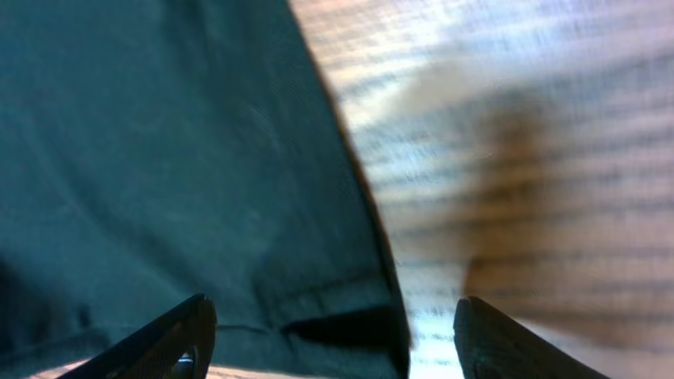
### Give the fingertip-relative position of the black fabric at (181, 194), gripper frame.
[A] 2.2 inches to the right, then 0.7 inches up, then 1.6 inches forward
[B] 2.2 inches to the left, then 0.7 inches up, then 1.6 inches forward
B

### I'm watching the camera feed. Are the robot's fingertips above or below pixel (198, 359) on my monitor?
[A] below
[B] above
B

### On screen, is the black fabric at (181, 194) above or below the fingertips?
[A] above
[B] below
A

